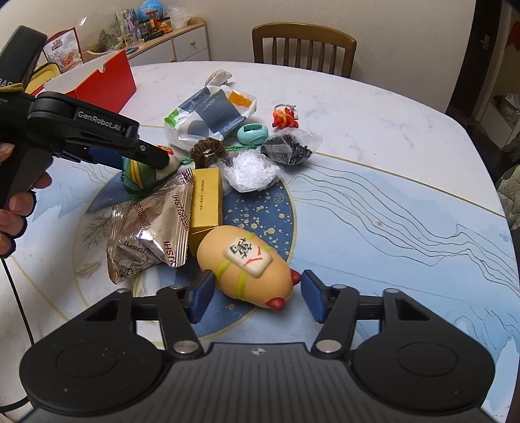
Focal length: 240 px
Prompt: Right or left: which way would the silver snack packet @ [150, 229] need to move to be horizontally centred in the frame?
Response: right

Prompt: Which horizontal direction does the silver snack packet @ [150, 229] take toward the yellow sausage-shaped toy @ [250, 270] in this image, right or left?
Response: right

Prompt: With respect to the yellow sausage-shaped toy @ [250, 270], where is the yellow box @ [206, 198] in depth from the camera: farther or closer?
Response: farther

Prompt: Vertically in the image, from the yellow sausage-shaped toy @ [250, 270] to the yellow box @ [206, 198]: up or down?
Response: up

Prompt: width of the yellow sausage-shaped toy @ [250, 270] less than 1 inch?
Response: no

